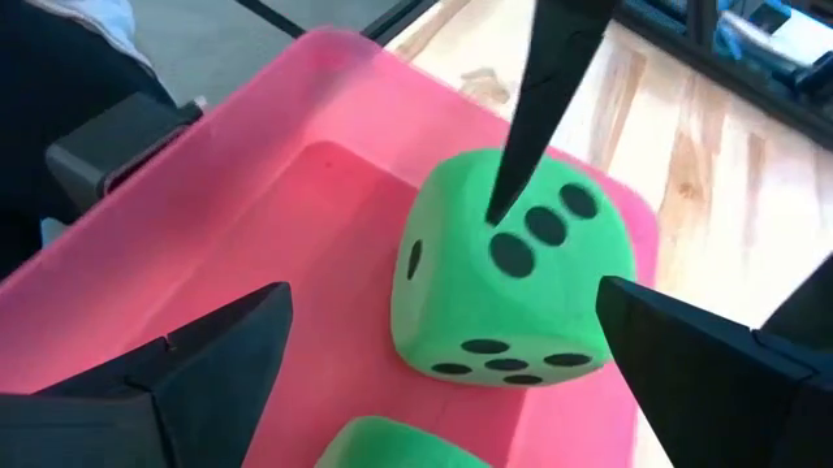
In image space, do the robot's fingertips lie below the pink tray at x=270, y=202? yes
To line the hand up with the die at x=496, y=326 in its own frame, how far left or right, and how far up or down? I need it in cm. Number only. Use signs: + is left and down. [-1.6, 2.0]
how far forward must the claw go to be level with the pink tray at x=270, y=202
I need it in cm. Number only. 11.4
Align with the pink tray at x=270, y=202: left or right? left
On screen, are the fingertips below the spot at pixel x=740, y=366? no
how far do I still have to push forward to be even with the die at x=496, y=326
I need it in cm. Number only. 2.1
